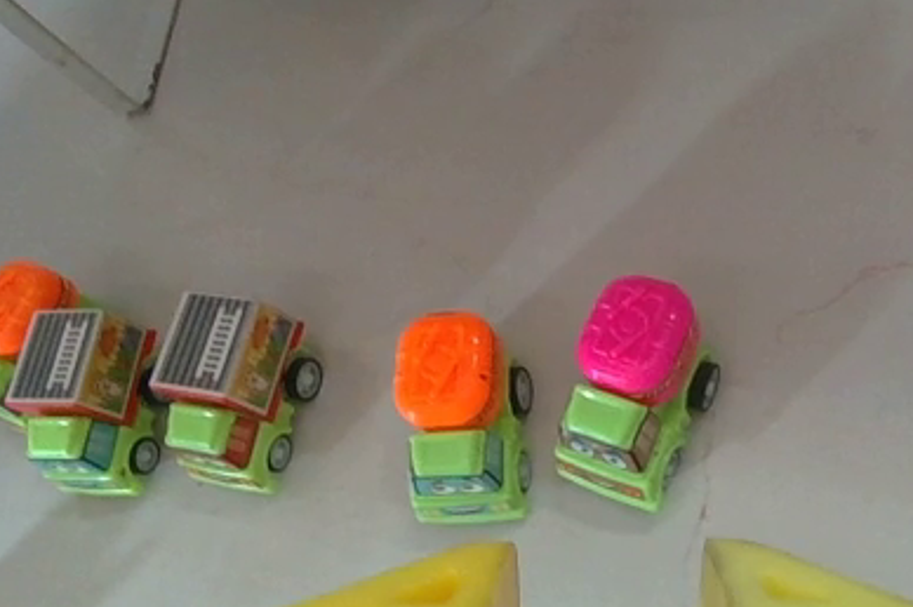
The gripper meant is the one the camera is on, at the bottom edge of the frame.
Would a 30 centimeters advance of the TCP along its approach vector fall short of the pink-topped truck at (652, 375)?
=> no
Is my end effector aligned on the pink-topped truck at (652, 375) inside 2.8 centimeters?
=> no
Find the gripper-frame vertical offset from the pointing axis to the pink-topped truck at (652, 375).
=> 4.8 centimeters down
